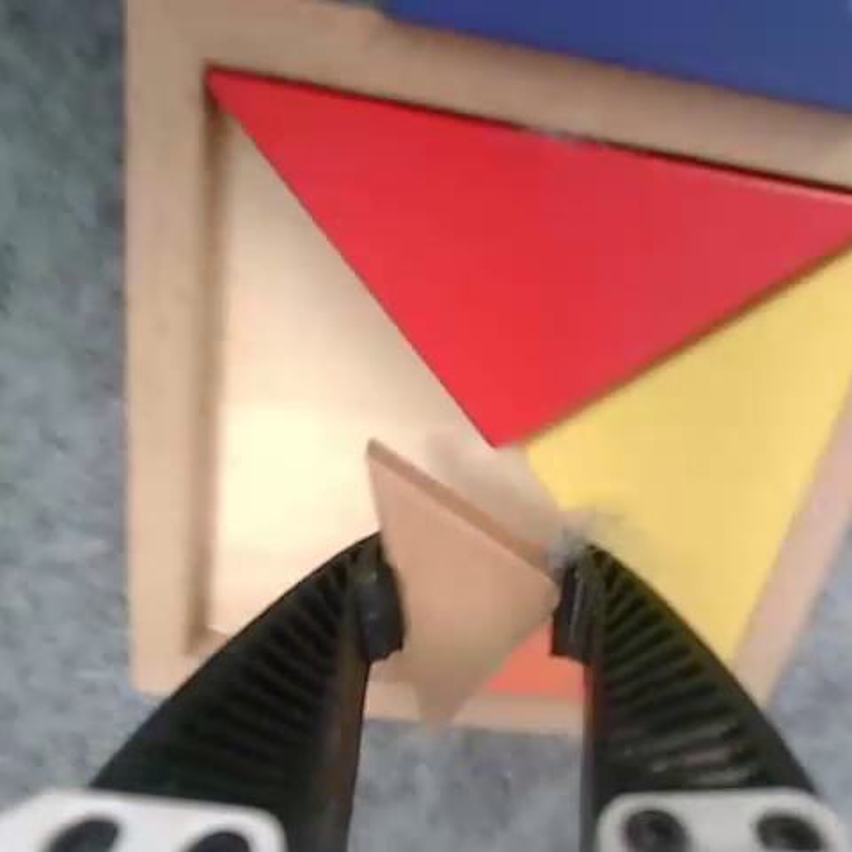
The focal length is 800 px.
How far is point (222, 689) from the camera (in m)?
0.091
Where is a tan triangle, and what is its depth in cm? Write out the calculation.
Location: (476, 586)
Edges: (400, 584), (544, 563)
Span in pixels = √((544 - 400)² + (584 - 563)²) = 146 px
Actual span ≈ 2.2 cm
Distance from the camera = focal length · actual span / span in pixels = 800 · 2.2 / 146 = 12.1 cm
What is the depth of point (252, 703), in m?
0.090
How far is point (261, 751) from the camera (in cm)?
8.4
